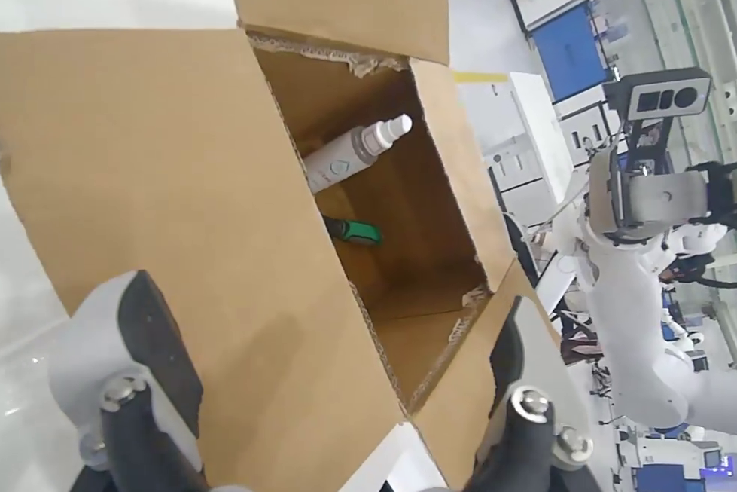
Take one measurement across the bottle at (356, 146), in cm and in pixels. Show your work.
True size ≈ 3.8 cm
Endpoints: (348, 131), (367, 166)
Apparent size = sqrt((367 - 348)^2 + (166 - 131)^2) = 40 px
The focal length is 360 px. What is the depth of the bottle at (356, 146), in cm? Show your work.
Depth = focal length * true size / apparent size = 360 * 3.8 / 40 = 34.2 cm
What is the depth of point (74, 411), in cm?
7.9
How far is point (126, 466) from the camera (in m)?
0.065
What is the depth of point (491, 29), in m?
4.129
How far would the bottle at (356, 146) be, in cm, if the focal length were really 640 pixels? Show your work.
Depth = focal length * true size / apparent size = 640 * 3.8 / 40 = 60.8 cm
